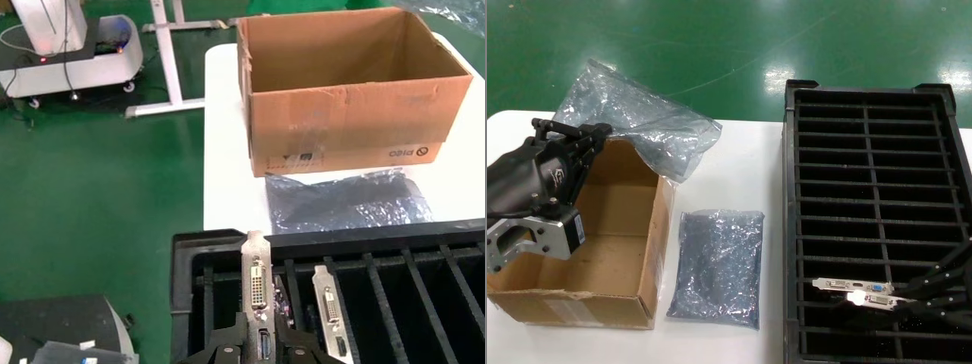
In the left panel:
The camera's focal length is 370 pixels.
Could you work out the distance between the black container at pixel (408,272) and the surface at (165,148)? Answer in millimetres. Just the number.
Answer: 1503
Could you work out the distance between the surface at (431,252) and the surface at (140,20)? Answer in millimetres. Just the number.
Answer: 2896
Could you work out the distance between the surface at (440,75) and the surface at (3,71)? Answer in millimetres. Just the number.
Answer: 1927
